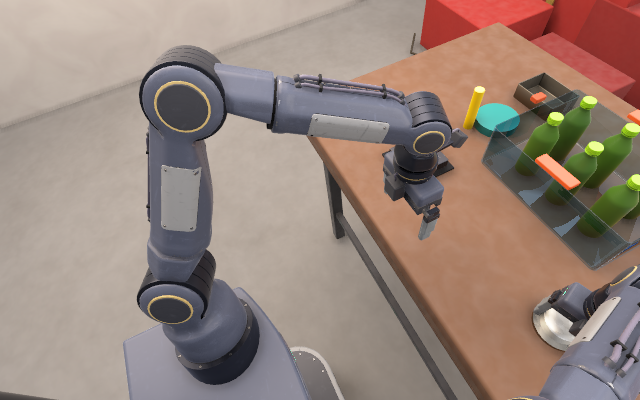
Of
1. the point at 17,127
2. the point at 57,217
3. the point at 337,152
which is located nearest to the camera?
the point at 337,152

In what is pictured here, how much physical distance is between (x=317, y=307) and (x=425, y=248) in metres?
0.93

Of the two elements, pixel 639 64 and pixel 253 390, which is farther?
pixel 639 64

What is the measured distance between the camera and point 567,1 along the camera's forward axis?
211.0cm

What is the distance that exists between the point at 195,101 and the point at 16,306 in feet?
6.83

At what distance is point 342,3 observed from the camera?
3070 mm

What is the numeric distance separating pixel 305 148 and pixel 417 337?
4.305 ft

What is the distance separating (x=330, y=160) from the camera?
1018 millimetres

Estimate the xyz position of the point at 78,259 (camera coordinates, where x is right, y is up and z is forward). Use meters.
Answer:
(-1.305, -0.322, 1.907)

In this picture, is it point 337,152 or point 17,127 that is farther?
point 17,127

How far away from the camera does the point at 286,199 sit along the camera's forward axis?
1.99 metres

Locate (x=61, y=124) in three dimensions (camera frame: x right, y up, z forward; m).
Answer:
(-1.892, 0.553, 2.582)

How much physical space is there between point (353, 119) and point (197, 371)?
526mm

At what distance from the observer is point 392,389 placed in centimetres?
141.0

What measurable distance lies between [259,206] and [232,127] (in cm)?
70.2

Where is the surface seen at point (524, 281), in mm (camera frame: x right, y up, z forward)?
(438, -175, 755)

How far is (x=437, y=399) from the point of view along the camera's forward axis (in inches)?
54.13

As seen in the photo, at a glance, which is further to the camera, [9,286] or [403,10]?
[403,10]

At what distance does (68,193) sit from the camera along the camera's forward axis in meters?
2.19

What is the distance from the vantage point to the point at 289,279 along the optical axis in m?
1.72

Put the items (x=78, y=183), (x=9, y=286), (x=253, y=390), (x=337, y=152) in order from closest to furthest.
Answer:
(x=253, y=390) < (x=337, y=152) < (x=9, y=286) < (x=78, y=183)

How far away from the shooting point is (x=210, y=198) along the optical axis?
500mm

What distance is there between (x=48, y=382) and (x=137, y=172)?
118.9 centimetres
